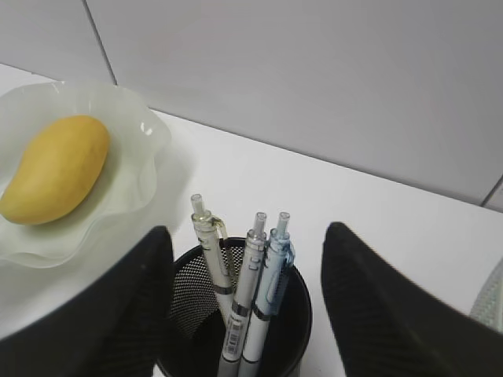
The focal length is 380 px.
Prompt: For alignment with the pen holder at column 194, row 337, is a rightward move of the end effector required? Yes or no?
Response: No.

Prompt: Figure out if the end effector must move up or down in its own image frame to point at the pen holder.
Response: Down.

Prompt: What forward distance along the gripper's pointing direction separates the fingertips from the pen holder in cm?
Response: 9.5 centimetres.

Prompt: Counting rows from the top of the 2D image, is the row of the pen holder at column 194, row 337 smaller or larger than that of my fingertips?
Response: Larger.

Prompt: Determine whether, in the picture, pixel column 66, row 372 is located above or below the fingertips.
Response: Below.

